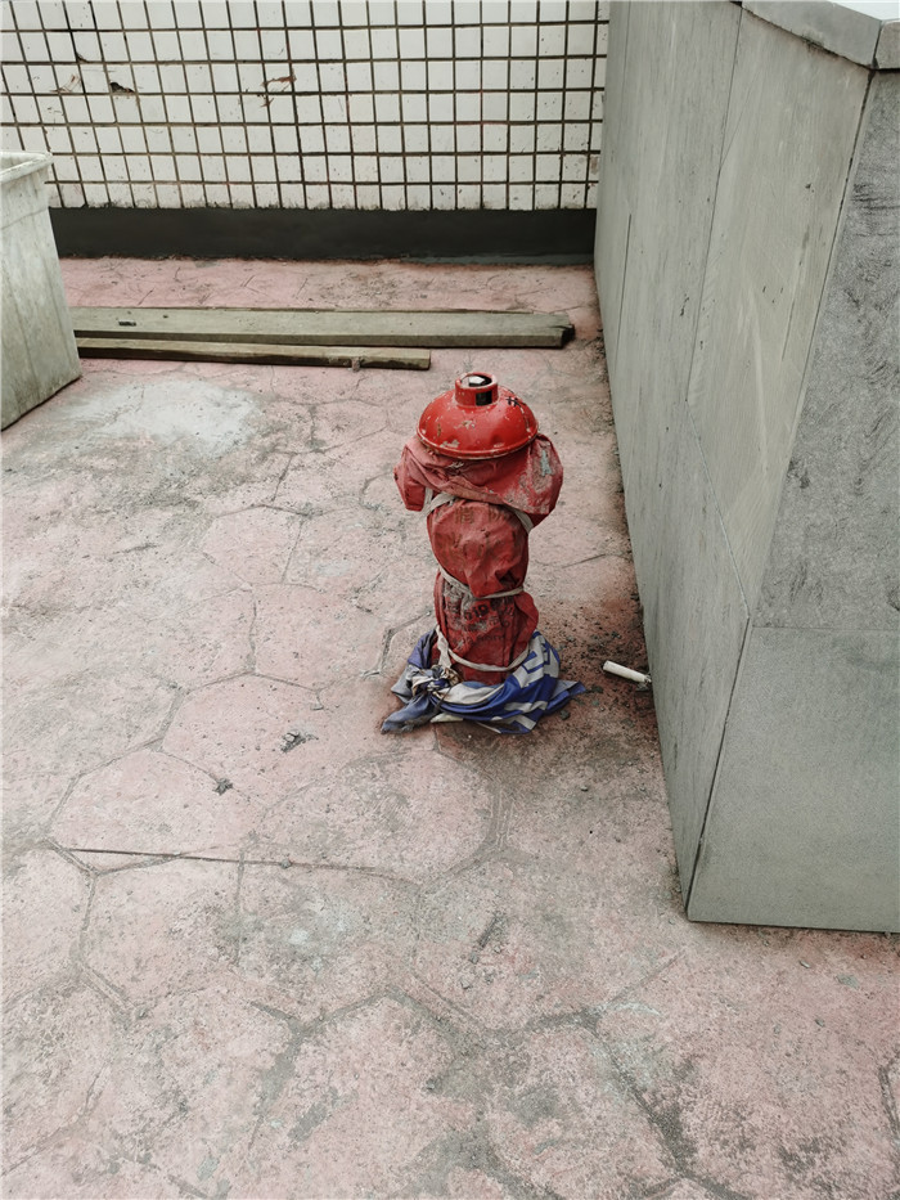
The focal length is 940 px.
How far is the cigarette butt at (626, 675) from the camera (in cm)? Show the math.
Edges: (602, 665), (651, 683)
True size ≈ 10.4 cm
Size in pixels = √((651 − 602)² + (683 − 665)²) = 52 px
Depth = focal length × true size ÷ size in pixels = 940 × 10.4 ÷ 52 = 188.0 cm
